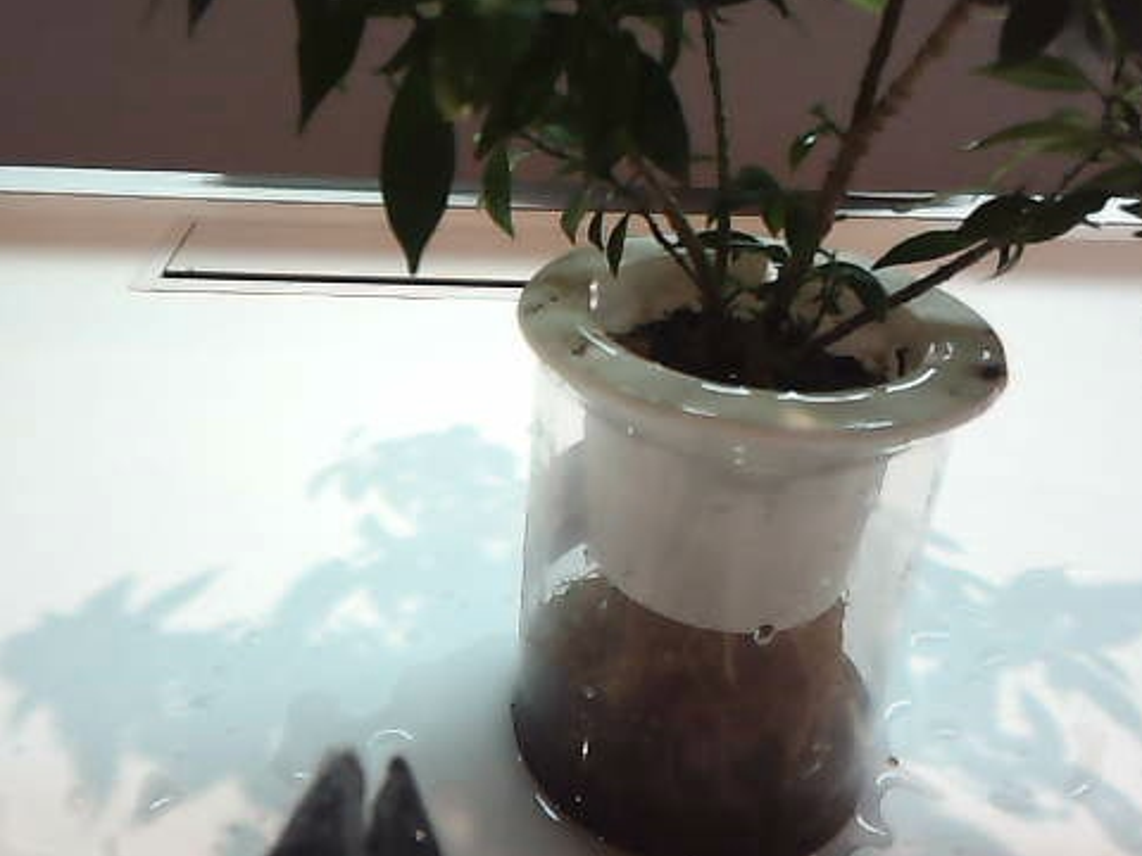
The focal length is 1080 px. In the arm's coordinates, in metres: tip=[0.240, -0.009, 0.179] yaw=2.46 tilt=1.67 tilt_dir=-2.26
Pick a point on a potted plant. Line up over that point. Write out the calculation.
Potted plant: at (741, 505)
Spot straight below the gripper: below the image
Error right in the image ≈ 0.068 m
Error up in the image ≈ 0.132 m
Image right, in the arm's axes = (cos(yaw), sin(yaw)) = (cos(2.46), sin(2.46)) = (-0.777, 0.630)
Image up, in the arm's axes = (-sin(yaw), cos(yaw)) = (-0.630, -0.777)
Move = error right × image right + error up × image up = 0.068 × (-0.777, 0.630) + 0.132 × (-0.630, -0.777) = (-0.136, -0.060) m
Goal = tip + move = (0.240, -0.009) + (-0.136, -0.060) = (0.104, -0.069) m
Distance to move = √((-0.136)² + (-0.060)²) = 0.149 m
Already lined up (within 0.02 m)? 0.149 ≥ 0.02, so no
